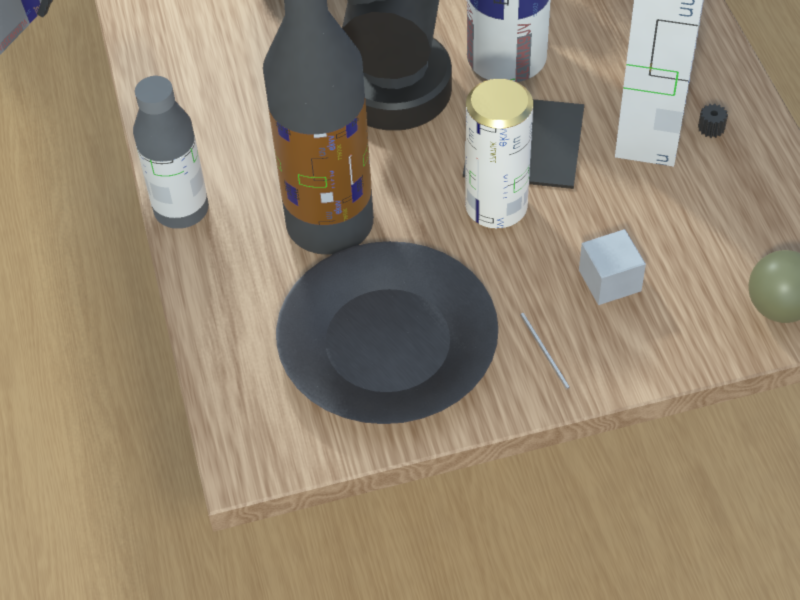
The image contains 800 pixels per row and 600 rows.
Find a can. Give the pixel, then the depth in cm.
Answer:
(498,152), 121.0 cm

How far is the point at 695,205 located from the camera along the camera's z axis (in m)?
1.30

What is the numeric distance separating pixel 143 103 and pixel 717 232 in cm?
48.8

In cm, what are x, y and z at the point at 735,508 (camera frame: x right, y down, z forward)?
(43.6, 27.1, 197.5)

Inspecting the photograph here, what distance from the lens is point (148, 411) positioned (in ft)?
6.86

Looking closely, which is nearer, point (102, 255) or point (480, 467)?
point (480, 467)

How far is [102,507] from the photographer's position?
2.01 metres

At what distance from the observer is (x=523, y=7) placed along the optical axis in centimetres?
131.2

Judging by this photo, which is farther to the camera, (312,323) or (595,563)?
(595,563)

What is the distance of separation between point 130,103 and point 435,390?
0.43 m

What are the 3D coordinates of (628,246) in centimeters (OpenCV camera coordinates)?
(18.5, -4.3, 122.9)

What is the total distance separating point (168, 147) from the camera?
1223mm

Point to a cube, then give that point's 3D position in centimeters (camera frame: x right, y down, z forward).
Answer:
(611,267), at (16.9, -2.6, 121.7)

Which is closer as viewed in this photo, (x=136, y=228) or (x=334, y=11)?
(x=334, y=11)

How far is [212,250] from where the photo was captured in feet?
4.23

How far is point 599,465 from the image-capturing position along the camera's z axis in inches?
79.51

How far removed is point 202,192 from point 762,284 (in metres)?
0.47

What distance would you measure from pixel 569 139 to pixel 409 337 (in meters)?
0.25

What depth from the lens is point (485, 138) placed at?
3.938 feet
